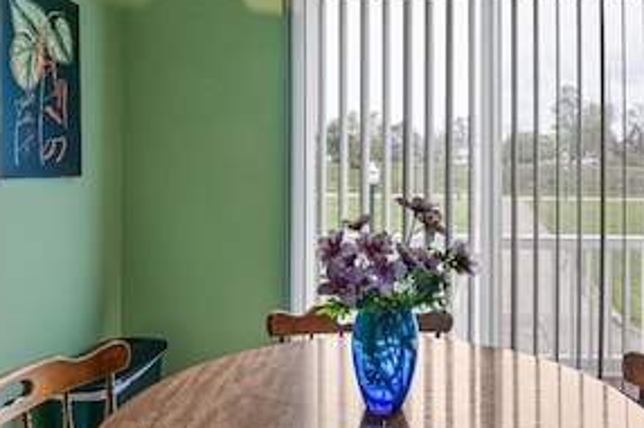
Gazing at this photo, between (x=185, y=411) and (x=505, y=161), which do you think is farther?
(x=505, y=161)

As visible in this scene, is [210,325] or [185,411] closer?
[185,411]

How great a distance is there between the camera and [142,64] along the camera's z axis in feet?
9.75

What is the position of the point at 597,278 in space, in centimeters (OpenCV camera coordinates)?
(109, 25, 277)

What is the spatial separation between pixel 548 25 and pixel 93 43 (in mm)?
1746

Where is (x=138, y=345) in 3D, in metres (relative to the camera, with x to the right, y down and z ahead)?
(-0.67, 0.48, 2.73)

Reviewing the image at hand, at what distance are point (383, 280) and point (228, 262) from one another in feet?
5.76

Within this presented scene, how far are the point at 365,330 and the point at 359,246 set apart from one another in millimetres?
157

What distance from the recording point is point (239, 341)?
3.00 m

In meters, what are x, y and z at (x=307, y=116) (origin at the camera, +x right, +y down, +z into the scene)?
(-0.05, -0.40, 2.90)

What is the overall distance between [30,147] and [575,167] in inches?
77.1

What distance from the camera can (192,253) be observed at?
3.00 meters

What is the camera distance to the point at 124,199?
9.89 ft

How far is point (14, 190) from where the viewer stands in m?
2.15

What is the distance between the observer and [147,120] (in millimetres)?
2988

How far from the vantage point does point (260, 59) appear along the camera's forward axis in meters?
2.93

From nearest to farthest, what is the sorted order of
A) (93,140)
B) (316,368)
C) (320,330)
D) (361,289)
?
(361,289) < (316,368) < (320,330) < (93,140)

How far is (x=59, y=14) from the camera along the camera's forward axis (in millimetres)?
2373

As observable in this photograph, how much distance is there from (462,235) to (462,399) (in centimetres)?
141

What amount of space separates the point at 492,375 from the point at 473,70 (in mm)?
1467

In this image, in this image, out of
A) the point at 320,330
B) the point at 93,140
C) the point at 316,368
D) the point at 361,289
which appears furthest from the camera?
the point at 93,140

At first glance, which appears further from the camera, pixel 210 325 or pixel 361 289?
pixel 210 325

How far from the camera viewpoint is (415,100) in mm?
2813
